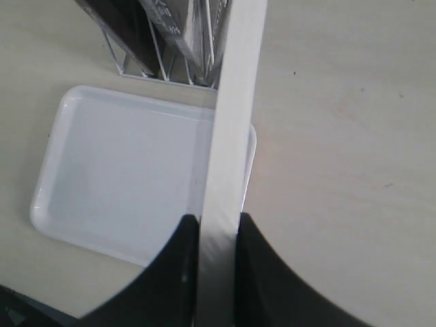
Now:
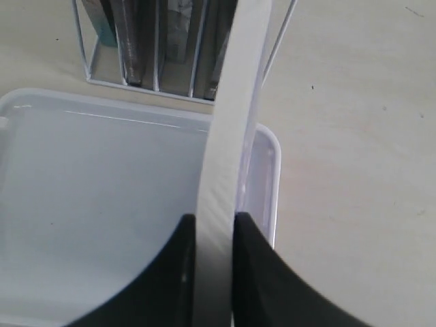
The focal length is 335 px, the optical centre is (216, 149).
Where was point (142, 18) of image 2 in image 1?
[138, 29]
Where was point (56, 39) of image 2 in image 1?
[103, 45]
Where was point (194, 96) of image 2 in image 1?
[194, 84]
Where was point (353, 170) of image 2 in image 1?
[324, 145]
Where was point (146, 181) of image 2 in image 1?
[155, 148]
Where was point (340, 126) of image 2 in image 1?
[317, 106]
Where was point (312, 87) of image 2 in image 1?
[294, 73]
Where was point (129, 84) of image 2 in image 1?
[148, 76]
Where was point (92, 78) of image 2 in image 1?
[124, 72]
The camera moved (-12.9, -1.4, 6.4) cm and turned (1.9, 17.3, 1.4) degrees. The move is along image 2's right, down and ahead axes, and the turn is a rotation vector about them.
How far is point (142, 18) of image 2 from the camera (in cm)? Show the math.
Match in image 1: (138, 29)
Lens distortion: small
Without the rotation = (138, 29) rotated by (-1.9, -17.3, -1.4) degrees = (18, 30)
Parallax in x = 18 - 142 = -124 px
Pixels from centre = 18 - 216 = -198 px
Depth = (focal length · move right - pixels from centre · move ahead) / parallax = (335 · (-12.9) - (-198) · 6.4) / (-124) = (-4321.5 - (-1267.2)) / (-124) = -3054.3 / (-124) = 24.6 cm
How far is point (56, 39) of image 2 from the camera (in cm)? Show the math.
Match in image 1: (103, 45)
Lens distortion: small
Without the rotation = (103, 45) rotated by (-1.9, -17.3, -1.4) degrees = (-28, 45)
Parallax in x = -28 - 56 = -84 px
Pixels from centre = -28 - 216 = -244 px
Depth = (focal length · move right - pixels from centre · move ahead) / parallax = (335 · (-12.9) - (-244) · 6.4) / (-84) = (-4321.5 - (-1561.6)) / (-84) = -2759.9 / (-84) = 32.9 cm
